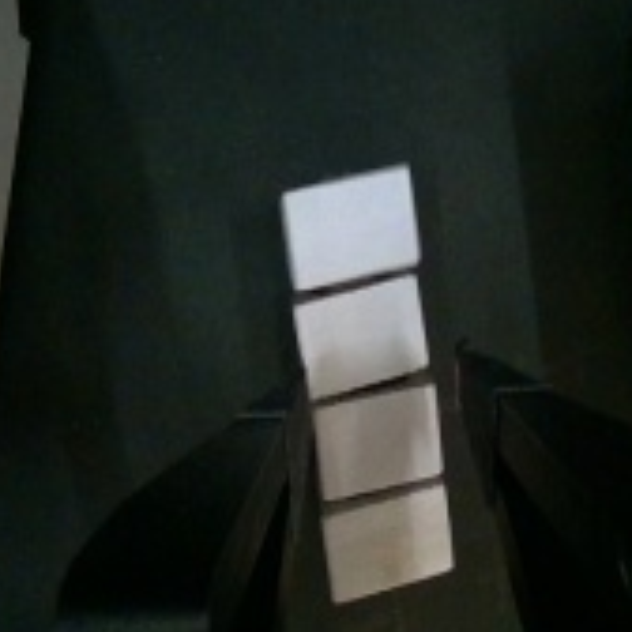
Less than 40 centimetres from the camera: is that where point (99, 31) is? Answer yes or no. Yes
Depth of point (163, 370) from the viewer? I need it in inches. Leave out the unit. 8.3
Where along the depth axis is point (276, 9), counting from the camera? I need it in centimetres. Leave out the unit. 19.7
